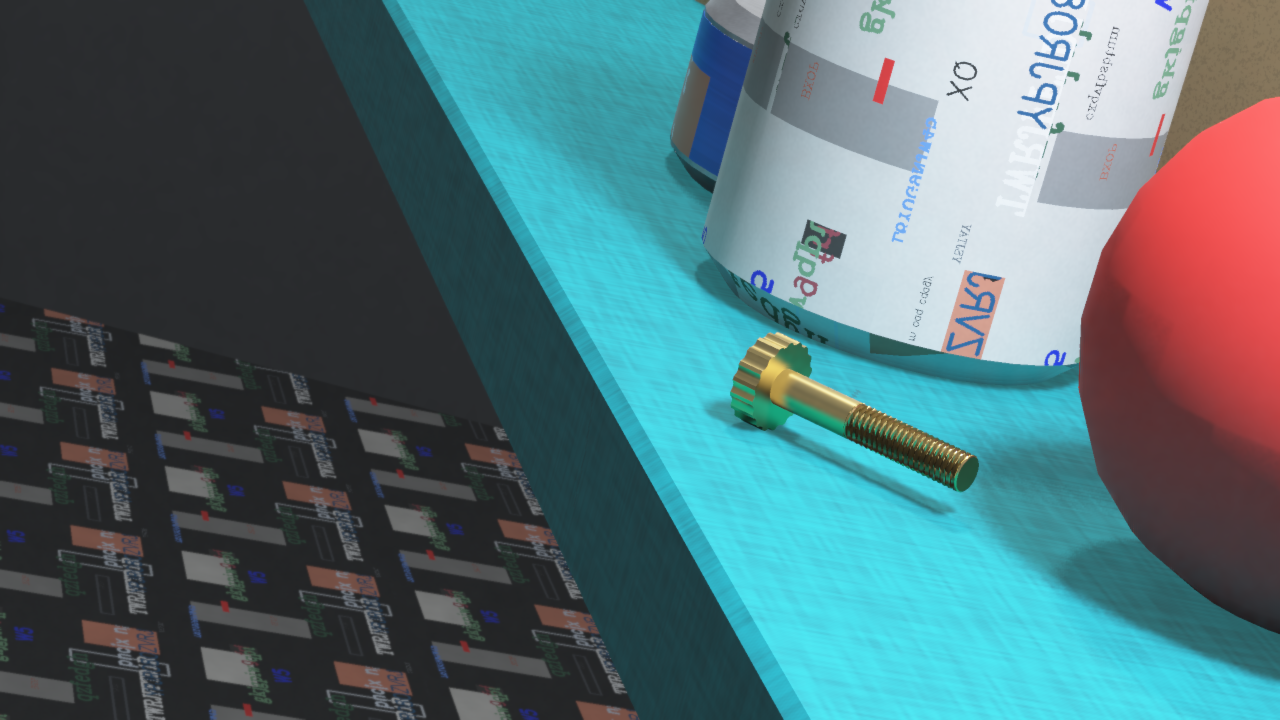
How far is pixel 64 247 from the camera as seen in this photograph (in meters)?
3.506

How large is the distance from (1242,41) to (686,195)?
0.130 meters

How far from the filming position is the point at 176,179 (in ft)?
11.428

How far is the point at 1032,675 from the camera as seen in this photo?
0.454 meters

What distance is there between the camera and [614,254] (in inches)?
23.86

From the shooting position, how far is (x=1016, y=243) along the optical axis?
57.3cm

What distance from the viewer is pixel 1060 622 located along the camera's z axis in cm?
47.8

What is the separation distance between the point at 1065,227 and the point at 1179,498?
0.355ft

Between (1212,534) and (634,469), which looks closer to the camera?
(1212,534)

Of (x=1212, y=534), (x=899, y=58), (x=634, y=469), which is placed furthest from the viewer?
(x=899, y=58)

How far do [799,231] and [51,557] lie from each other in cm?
237.7

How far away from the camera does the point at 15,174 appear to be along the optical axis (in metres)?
3.488

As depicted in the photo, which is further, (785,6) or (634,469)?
(785,6)

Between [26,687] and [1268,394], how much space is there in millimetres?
2250

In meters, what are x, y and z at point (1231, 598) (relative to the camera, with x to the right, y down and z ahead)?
(0.081, 0.033, 0.483)

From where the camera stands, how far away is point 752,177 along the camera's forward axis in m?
0.587

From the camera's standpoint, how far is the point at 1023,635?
46.9cm

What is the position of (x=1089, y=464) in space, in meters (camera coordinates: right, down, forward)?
(0.071, 0.017, 0.557)

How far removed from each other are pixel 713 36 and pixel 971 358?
0.377ft

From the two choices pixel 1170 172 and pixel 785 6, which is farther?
pixel 785 6

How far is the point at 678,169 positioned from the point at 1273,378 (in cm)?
23.7

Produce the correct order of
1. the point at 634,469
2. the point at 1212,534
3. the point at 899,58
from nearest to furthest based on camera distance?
the point at 1212,534, the point at 634,469, the point at 899,58

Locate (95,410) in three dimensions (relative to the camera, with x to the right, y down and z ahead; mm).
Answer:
(-508, 47, 3271)
